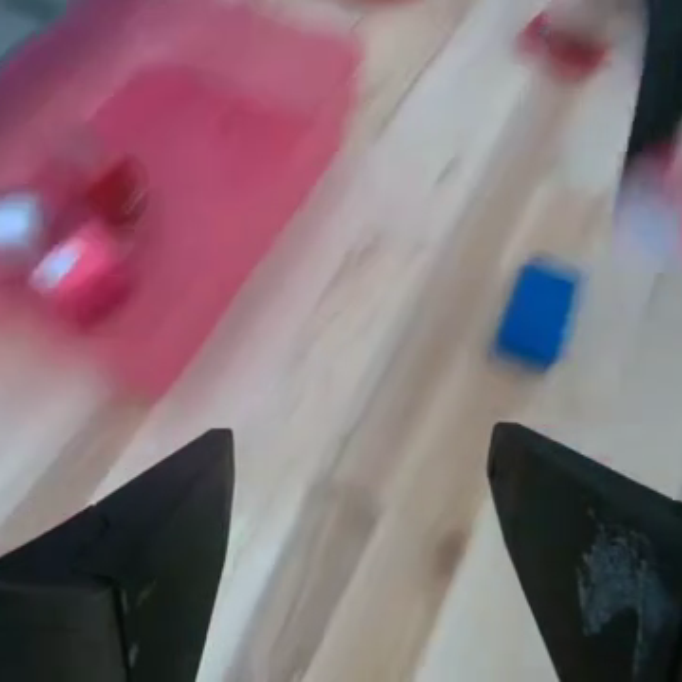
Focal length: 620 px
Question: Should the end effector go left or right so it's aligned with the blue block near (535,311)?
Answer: Right, I think.

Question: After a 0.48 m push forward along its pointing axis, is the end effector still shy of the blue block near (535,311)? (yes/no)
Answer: No

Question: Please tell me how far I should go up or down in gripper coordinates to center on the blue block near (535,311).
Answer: Move the gripper 0.046 m down.

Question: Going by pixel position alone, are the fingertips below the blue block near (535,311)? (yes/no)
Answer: Yes.

